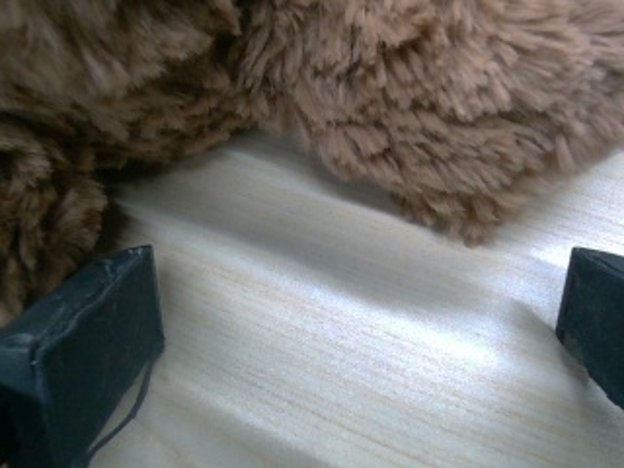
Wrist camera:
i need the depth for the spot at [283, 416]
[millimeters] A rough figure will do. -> 94 mm.
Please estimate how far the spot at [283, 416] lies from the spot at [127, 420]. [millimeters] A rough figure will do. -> 35 mm.
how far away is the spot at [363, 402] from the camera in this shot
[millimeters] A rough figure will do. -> 94 mm.
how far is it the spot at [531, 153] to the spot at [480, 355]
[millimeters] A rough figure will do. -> 47 mm.
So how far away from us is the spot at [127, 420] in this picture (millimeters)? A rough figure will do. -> 96 mm.
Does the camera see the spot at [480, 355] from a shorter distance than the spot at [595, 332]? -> No.
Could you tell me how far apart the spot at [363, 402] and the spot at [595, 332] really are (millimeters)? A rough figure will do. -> 48 mm.
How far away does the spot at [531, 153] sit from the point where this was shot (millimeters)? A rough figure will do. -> 79 mm.
